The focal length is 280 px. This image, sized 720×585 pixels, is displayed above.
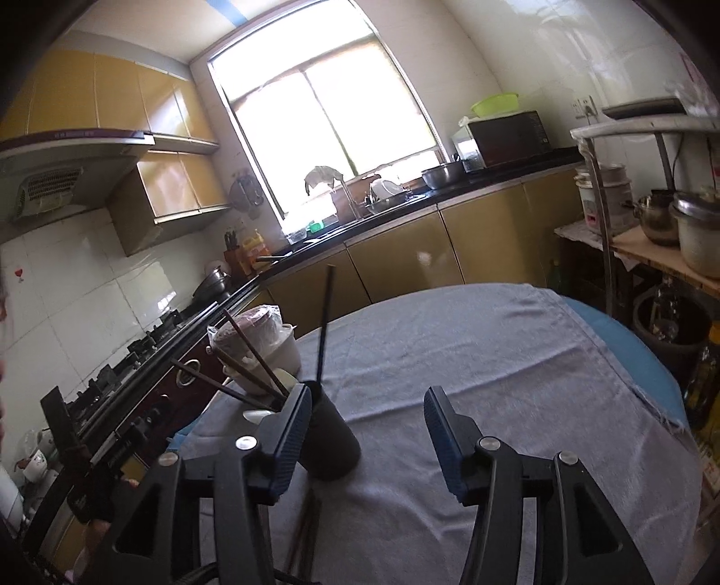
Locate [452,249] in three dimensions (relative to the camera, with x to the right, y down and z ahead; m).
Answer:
(0.365, -0.284, 1.096)

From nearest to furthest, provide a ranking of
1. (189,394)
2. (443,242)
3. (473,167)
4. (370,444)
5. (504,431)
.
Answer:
1. (504,431)
2. (370,444)
3. (189,394)
4. (443,242)
5. (473,167)

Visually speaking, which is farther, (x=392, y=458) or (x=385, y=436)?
(x=385, y=436)

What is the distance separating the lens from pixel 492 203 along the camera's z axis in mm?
996

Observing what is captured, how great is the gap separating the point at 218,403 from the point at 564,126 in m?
1.753

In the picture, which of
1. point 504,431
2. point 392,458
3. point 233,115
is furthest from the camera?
point 233,115

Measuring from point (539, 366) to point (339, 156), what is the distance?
165.0 centimetres

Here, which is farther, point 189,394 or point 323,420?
point 189,394

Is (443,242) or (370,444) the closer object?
(370,444)

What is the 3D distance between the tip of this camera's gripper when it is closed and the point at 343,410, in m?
0.283

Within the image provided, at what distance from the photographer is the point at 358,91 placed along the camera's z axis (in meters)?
1.302

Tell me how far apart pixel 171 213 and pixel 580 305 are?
1511mm

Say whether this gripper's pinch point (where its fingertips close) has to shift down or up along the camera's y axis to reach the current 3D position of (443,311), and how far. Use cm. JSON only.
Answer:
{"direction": "up", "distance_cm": 4.8}

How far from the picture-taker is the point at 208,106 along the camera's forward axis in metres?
1.265

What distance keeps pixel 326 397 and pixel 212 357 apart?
64.6cm

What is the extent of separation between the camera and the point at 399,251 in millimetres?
1116

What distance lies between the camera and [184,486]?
62 millimetres

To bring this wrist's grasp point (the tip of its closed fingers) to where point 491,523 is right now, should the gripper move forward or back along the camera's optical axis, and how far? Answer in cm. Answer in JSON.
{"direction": "back", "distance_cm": 8.1}

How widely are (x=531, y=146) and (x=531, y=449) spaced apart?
4.662 feet

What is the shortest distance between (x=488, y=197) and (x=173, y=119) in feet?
5.545

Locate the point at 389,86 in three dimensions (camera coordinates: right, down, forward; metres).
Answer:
(0.156, -1.442, 1.275)

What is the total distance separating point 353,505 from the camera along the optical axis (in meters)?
0.240

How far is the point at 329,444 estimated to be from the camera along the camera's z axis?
0.872 feet

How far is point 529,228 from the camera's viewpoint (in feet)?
3.329

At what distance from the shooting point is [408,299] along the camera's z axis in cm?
64.7

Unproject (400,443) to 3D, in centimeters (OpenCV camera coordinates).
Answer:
(4.1, 14.5, 29.4)

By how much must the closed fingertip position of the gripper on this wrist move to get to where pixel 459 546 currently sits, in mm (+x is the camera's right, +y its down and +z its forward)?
(76, 151, 29)
